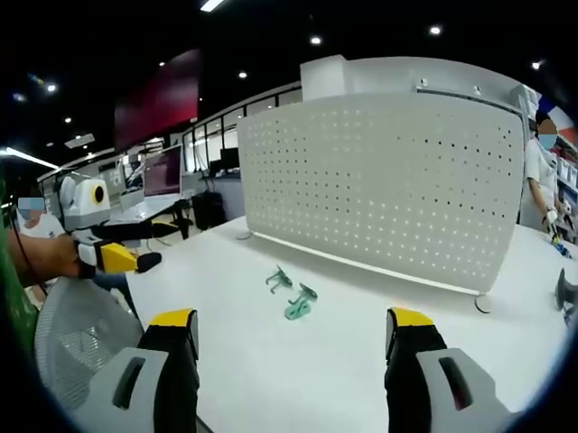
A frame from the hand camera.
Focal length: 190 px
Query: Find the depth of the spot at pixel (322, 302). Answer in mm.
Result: ~321 millimetres
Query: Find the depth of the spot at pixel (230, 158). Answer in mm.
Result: ~2762 millimetres
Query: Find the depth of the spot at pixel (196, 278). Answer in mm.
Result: ~399 millimetres
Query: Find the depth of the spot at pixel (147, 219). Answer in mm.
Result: ~551 millimetres
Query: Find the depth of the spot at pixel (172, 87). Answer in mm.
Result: ~507 millimetres
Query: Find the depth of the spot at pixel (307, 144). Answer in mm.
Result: ~397 millimetres
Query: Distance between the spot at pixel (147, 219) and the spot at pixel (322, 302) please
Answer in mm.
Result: ~642 millimetres
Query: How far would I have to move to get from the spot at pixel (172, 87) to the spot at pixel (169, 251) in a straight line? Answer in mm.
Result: ~638 millimetres
